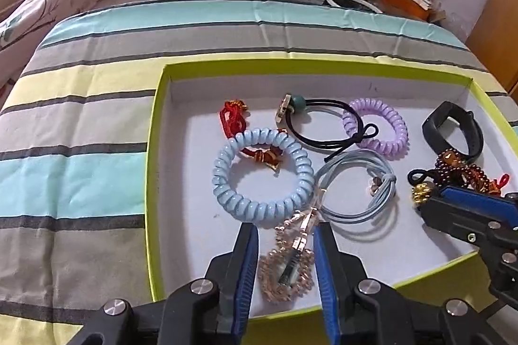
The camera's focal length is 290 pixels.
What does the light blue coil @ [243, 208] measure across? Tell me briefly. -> That'd be about 55 mm.
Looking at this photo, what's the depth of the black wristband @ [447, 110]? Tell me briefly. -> Around 221 mm.
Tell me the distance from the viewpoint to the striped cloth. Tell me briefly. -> It's 111 mm away.
